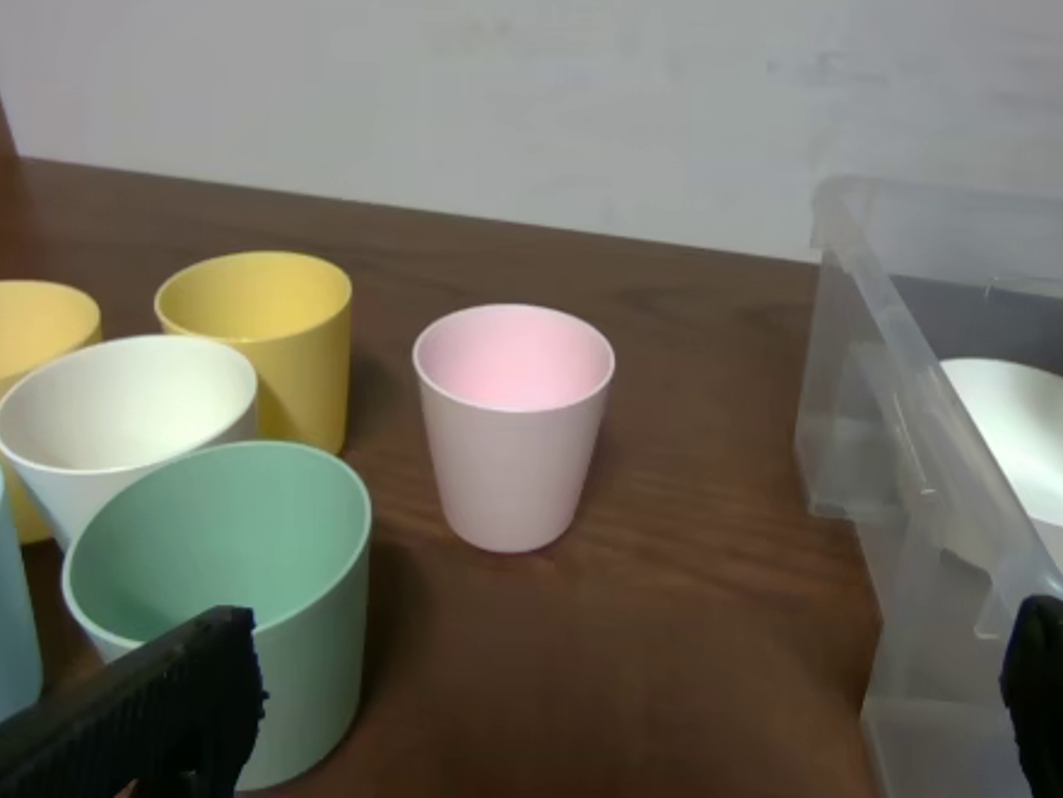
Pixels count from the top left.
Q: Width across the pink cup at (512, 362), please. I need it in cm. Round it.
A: 7
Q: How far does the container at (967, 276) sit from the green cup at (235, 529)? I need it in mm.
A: 332
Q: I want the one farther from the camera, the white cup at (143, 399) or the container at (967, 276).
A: container
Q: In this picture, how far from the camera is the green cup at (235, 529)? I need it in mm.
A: 254
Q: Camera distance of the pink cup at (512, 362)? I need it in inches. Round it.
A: 13
